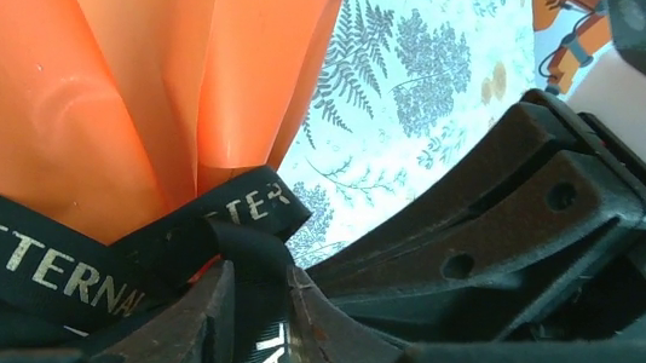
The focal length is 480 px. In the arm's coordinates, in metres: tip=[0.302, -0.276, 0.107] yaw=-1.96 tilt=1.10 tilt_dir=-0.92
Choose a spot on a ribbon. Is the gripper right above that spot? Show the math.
Ribbon: pixel (6, 251)
Going straight down, the gripper lands at: (258, 272)
Error right in the image ≈ -0.067 m
Error up in the image ≈ 0.009 m
Image right, in the arm's axes = (cos(yaw), sin(yaw)) = (cos(-1.96), sin(-1.96)) = (-0.379, -0.925)
Image up, in the arm's axes = (-sin(yaw), cos(yaw)) = (0.925, -0.379)
Move = error right · image right + error up · image up = -0.067 · (-0.379, -0.925) + 0.009 · (0.925, -0.379) = (0.034, 0.059) m
Target = tip + move = (0.302, -0.276) + (0.034, 0.059) = (0.336, -0.217) m
Distance to move = √(0.034² + 0.059²) = 0.068 m
Lined up (within 0.02 m)? 0.068 ≥ 0.02, so no
